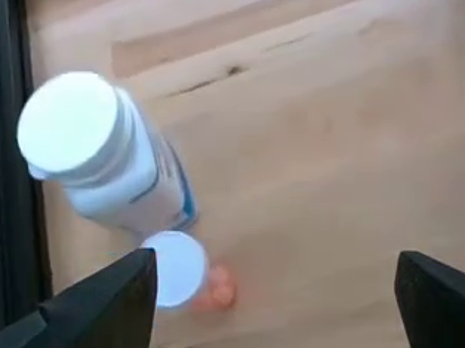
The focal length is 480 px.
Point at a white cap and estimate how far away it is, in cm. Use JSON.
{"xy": [178, 251], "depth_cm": 16.7}
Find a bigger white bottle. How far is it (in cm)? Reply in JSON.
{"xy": [94, 148], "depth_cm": 16.2}
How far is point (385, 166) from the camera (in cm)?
22.7
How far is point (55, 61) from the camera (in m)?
0.283
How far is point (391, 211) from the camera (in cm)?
22.0
